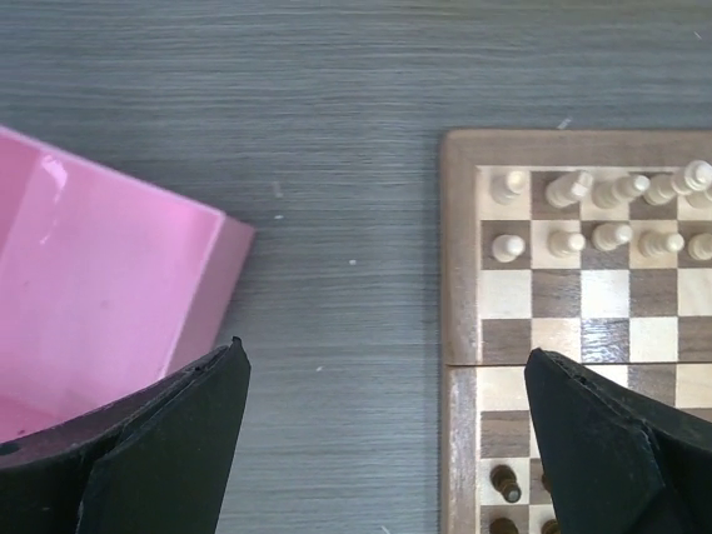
**Question:** How far is the chessboard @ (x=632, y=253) displaced sideways from the gripper fingers? I need it in inches. Format: JSON Use signs: + is right.
**Answer:** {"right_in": 5.7}

**Question:** Am I, at my fingertips, closer than 20 inches to the dark pawn @ (x=504, y=480)? Format: JSON
**Answer:** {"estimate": true}

**Question:** How far away does the pink tray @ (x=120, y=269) sit from the point where this was shot? I need it in inches. Format: JSON
**Answer:** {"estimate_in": 12.3}

